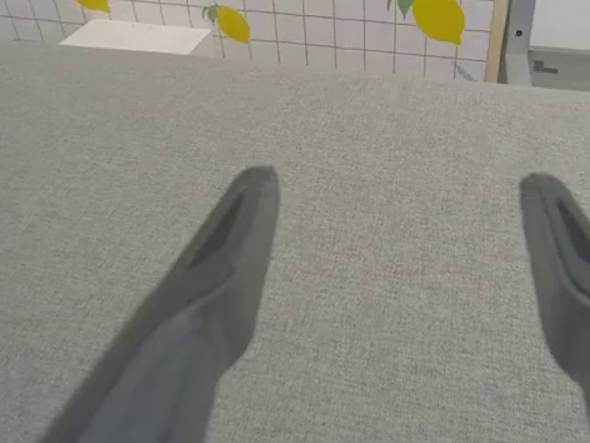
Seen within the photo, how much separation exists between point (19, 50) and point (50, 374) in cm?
34.0

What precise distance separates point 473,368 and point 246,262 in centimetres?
18.3

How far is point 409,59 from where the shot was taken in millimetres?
957

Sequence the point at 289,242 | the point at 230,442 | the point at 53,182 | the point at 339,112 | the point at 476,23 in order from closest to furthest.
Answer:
the point at 230,442, the point at 289,242, the point at 53,182, the point at 339,112, the point at 476,23

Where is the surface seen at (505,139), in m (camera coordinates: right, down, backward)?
(0.131, -0.050, -0.368)

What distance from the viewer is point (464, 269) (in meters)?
0.284

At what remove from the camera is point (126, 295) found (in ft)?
0.949

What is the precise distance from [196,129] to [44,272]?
129 mm

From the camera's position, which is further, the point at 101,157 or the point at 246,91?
the point at 246,91

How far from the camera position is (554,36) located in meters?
1.041

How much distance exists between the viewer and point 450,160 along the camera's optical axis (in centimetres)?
35.2

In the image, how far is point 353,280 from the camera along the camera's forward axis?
28.5 cm

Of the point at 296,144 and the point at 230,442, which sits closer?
the point at 230,442

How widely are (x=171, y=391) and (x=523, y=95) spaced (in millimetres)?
395

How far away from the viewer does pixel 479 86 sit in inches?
16.88

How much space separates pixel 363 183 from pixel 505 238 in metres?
0.082

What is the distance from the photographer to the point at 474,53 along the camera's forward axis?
0.915 m

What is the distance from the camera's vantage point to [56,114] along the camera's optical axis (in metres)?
0.413

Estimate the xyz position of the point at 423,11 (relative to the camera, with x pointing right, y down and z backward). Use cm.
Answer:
(19.6, -31.8, -89.6)

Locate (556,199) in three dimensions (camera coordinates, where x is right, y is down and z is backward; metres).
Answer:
(0.042, -0.003, -0.094)

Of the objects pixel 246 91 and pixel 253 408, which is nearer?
pixel 253 408

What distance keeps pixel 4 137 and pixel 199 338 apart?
14.18 inches

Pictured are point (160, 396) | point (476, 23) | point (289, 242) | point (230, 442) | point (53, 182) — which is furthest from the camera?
point (476, 23)
